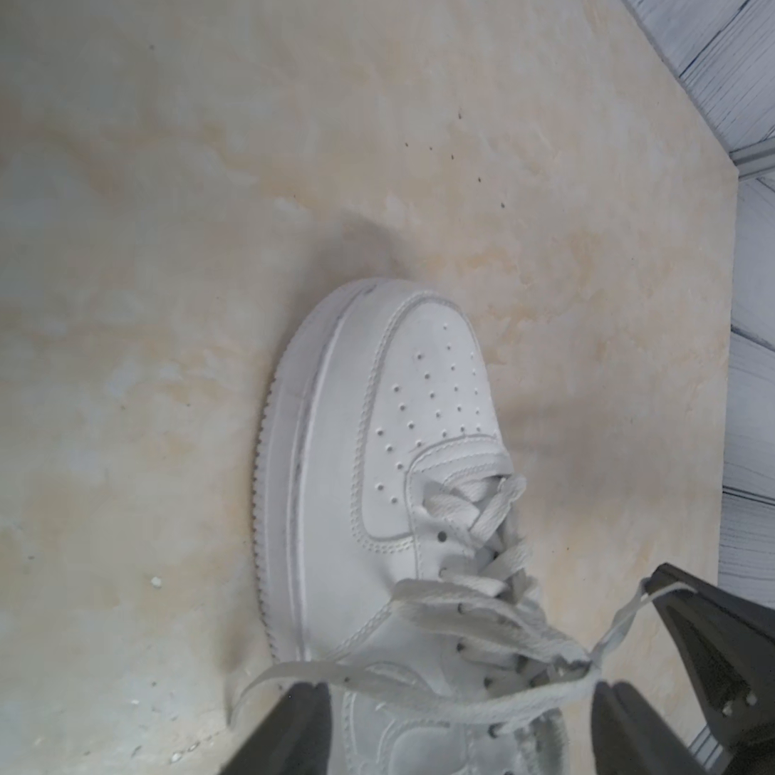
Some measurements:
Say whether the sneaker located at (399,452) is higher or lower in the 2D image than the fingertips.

Higher.

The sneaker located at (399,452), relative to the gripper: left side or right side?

Left.

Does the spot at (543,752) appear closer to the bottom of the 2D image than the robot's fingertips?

Yes.

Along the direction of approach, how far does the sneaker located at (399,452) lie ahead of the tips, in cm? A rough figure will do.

9 cm.

